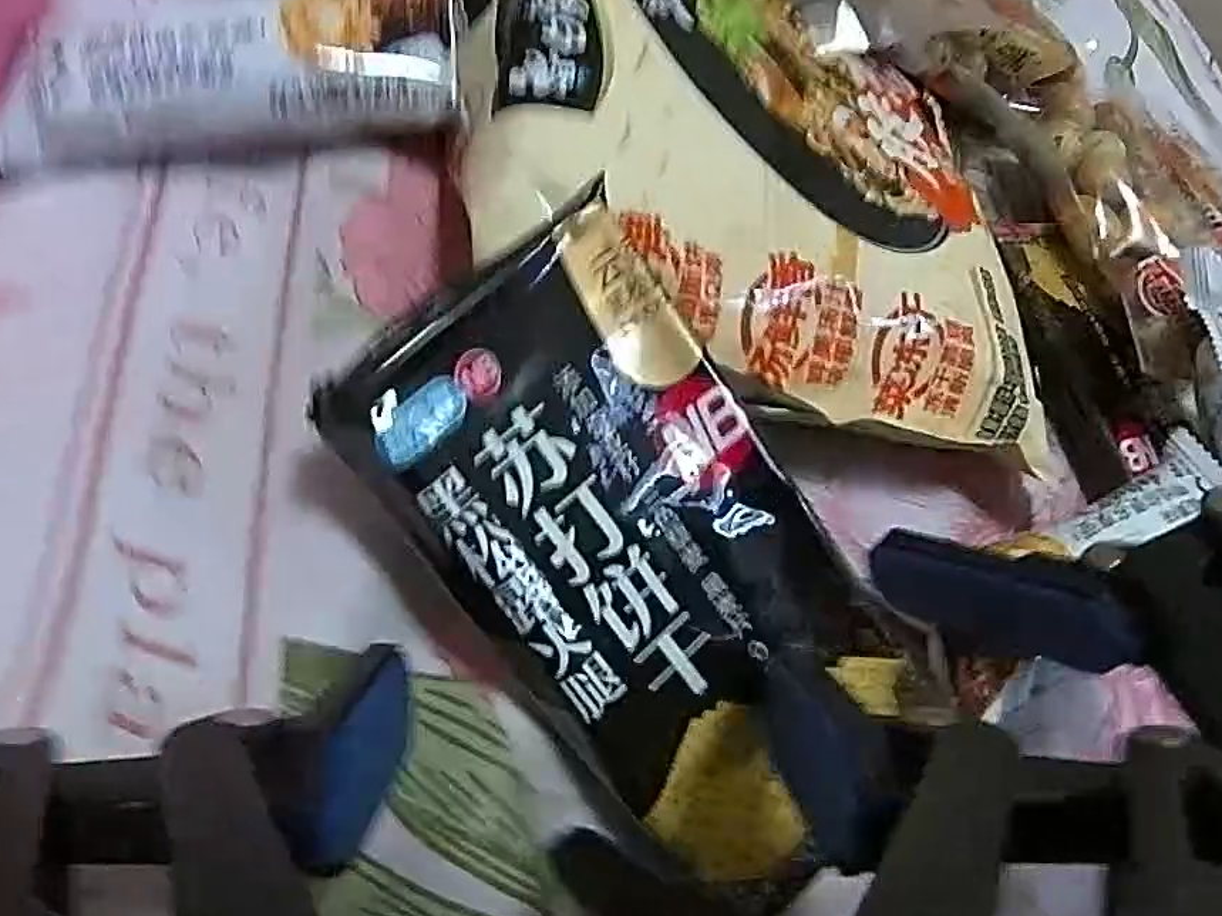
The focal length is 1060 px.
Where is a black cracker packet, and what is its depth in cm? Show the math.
Pixel: (544, 424)
Edges: (509, 667), (784, 475)
Apparent size = √((784 − 509)² + (667 − 475)²) = 335 px
True size ≈ 5.1 cm
Depth = focal length × true size / apparent size = 1060 × 5.1 / 335 = 16.1 cm
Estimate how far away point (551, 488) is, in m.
0.151
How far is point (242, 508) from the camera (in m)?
0.168
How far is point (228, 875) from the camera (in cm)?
7.2
